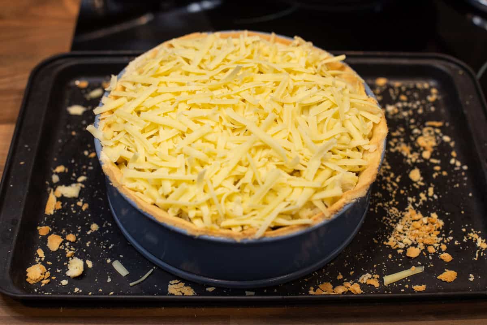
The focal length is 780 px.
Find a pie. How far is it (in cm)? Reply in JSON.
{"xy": [240, 133], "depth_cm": 54.1}
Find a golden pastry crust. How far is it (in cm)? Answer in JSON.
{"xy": [250, 232], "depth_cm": 50.7}
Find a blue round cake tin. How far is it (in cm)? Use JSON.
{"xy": [231, 251], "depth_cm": 52.0}
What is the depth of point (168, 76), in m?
0.582
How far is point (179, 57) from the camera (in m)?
0.595
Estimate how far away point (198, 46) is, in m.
0.603
